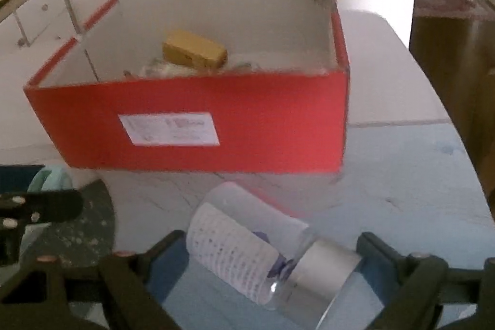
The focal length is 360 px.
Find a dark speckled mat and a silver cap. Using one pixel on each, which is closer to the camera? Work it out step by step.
Dark speckled mat: pixel (90, 225), depth ≈ 28.2 cm
Silver cap: pixel (323, 276), depth ≈ 10.7 cm
Comparison: 10.7 < 28.2
Closer to the camera: silver cap
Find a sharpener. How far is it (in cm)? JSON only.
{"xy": [51, 179], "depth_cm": 18.0}
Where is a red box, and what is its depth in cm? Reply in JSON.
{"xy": [282, 129], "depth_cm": 26.2}
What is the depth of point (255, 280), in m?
0.114
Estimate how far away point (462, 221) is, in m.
0.253
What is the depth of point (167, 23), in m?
0.418
